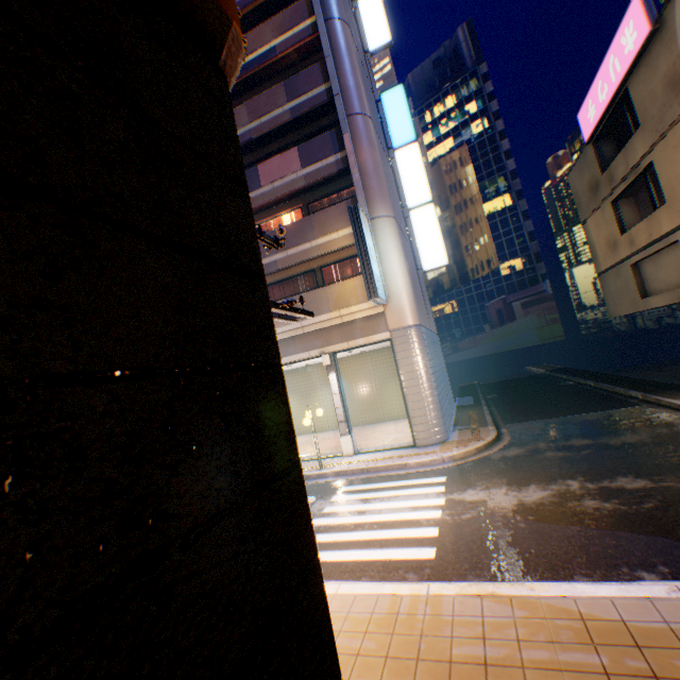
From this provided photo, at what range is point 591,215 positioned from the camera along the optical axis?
58.1 feet

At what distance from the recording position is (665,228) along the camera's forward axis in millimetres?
12297

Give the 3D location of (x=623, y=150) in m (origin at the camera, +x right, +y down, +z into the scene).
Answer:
(11.35, -7.60, 13.62)

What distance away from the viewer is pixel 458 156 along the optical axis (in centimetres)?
3606

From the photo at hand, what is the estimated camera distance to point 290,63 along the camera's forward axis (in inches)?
637

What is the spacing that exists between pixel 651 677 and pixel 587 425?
10.4 meters

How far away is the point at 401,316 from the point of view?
42.8ft

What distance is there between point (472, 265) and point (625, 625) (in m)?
36.7

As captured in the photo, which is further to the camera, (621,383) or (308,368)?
(308,368)

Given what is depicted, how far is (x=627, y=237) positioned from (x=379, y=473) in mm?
14831

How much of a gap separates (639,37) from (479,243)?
24850mm

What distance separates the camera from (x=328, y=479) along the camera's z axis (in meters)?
11.7

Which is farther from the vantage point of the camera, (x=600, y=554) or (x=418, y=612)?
(x=600, y=554)

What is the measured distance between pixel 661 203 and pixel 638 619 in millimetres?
16063

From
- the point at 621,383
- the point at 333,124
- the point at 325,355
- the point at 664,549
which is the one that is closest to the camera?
the point at 664,549

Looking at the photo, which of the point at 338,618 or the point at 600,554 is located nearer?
the point at 338,618

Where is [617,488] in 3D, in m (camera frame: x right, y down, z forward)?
(5.61, 2.99, 6.87)

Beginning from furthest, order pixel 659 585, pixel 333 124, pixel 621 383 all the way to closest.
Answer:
pixel 621 383, pixel 333 124, pixel 659 585

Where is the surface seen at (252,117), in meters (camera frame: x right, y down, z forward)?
(-3.99, -10.12, 15.46)

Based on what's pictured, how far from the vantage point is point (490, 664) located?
11.2ft

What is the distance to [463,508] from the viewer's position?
7426 mm

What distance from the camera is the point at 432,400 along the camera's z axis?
12805mm

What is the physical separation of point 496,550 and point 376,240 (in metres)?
10.8
